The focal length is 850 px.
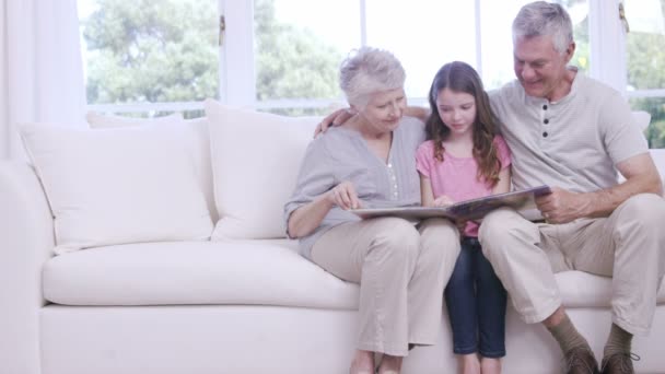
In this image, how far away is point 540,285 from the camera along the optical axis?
214 centimetres

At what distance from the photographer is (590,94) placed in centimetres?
247

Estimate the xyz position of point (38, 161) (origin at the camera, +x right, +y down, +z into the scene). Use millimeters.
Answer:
(-914, -80, 2656)

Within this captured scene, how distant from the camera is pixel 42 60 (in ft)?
12.9

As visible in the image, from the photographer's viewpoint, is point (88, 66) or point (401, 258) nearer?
point (401, 258)

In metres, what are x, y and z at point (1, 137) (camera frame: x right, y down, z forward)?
(-1.51, -0.23, 3.90)

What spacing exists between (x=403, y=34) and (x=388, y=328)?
86.4 inches

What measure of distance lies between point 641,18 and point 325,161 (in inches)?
87.9

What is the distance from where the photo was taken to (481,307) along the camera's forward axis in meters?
2.23

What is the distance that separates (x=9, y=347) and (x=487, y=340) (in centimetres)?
130

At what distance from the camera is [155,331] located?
2348mm

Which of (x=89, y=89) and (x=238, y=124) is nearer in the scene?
(x=238, y=124)

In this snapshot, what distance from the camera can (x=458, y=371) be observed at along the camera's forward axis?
7.41ft

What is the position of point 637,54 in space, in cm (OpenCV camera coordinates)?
(143, -63, 402)

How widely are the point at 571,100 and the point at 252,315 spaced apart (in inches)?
43.4

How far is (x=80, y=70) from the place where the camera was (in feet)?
13.1

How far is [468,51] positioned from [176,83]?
4.63 feet

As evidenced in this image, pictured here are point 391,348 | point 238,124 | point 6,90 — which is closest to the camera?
point 391,348

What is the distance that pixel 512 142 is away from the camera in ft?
8.31

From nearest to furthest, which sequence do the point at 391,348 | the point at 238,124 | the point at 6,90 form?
the point at 391,348 → the point at 238,124 → the point at 6,90

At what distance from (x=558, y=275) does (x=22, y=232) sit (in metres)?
1.48

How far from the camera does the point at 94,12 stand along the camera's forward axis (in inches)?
163

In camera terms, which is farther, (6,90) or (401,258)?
(6,90)
